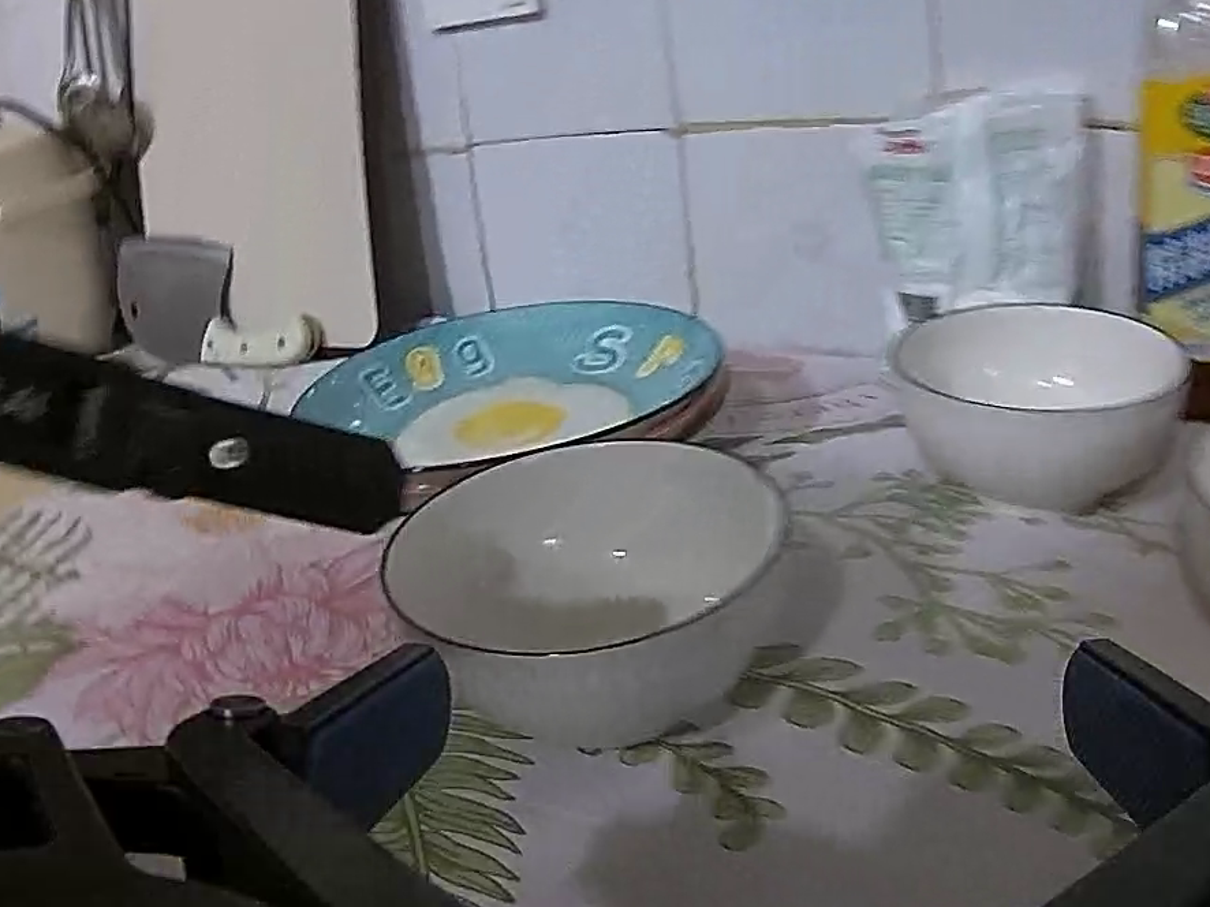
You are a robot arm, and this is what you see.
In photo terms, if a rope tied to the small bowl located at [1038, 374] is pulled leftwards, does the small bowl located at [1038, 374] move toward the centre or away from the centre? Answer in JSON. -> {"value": "toward the centre"}
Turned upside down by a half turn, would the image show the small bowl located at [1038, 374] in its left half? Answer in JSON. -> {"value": "yes"}
